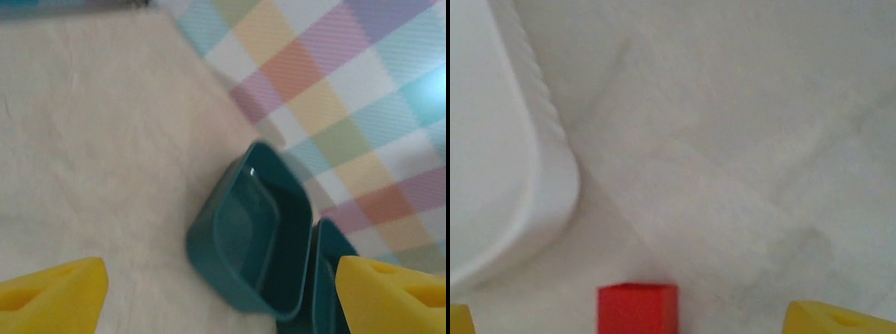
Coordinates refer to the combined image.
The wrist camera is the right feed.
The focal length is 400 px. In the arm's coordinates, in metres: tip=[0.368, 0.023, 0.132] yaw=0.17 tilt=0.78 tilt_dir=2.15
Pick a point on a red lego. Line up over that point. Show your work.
Red lego: at (639, 333)
Where the gripper would land: (715, 294)
Offset right in the picture ≈ -0.030 m
Offset up in the picture ≈ -0.015 m
Picture right, in the arm's axes = (cos(yaw), sin(yaw)) = (cos(0.17), sin(0.17)) = (0.986, 0.169)
Picture up, in the arm's axes = (-sin(yaw), cos(yaw)) = (-0.169, 0.986)
Move = offset right × picture right + offset up × picture up = -0.030 × (0.986, 0.169) + (-0.015) × (-0.169, 0.986) = (-0.027, -0.020) m
New position = tip + move = (0.368, 0.023) + (-0.027, -0.020) = (0.341, 0.003) m
Length of the move = √((-0.027)² + (-0.020)²) = 0.034 m
Lined up already (within 0.02 m)? 0.034 ≥ 0.02, so no
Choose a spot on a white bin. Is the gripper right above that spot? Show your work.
White bin: at (535, 204)
Where the gripper would land: (715, 294)
Offset right in the picture ≈ -0.066 m
Offset up in the picture ≈ 0.042 m
Picture right, in the arm's axes = (cos(yaw), sin(yaw)) = (cos(0.17), sin(0.17)) = (0.986, 0.169)
Picture up, in the arm's axes = (-sin(yaw), cos(yaw)) = (-0.169, 0.986)
Move = offset right × picture right + offset up × picture up = -0.066 × (0.986, 0.169) + 0.042 × (-0.169, 0.986) = (-0.072, 0.030) m
New position = tip + move = (0.368, 0.023) + (-0.072, 0.030) = (0.296, 0.053) m
Length of the move = √((-0.072)² + 0.030²) = 0.078 m
Lined up (within 0.02 m)? 0.078 ≥ 0.02, so no
